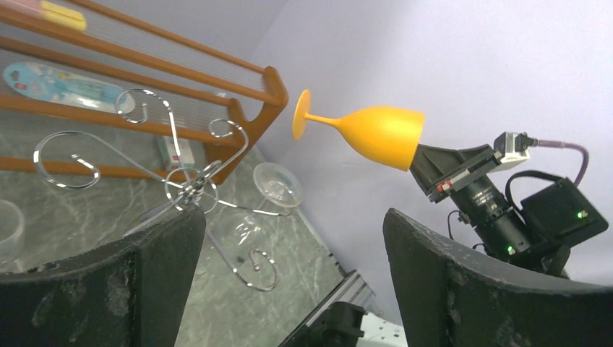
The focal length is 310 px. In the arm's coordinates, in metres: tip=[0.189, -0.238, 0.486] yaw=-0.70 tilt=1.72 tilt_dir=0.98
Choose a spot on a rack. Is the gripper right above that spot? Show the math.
Rack: pixel (129, 54)
Where the gripper would land: below the image
Error right in the image: about -0.164 m
Error up in the image: about 0.326 m
Image right, in the arm's axes = (cos(yaw), sin(yaw)) = (cos(-0.70), sin(-0.70)) = (0.765, -0.644)
Image up, in the arm's axes = (-sin(yaw), cos(yaw)) = (0.644, 0.765)
Move = error right * image right + error up * image up = -0.164 * (0.765, -0.644) + 0.326 * (0.644, 0.765) = (0.084, 0.355) m
Target = tip + move = (0.189, -0.238) + (0.084, 0.355) = (0.273, 0.117) m
Length of the move = sqrt(0.084^2 + 0.355^2) = 0.365 m
Lined up (within 0.02 m)? 0.365 >= 0.02, so no
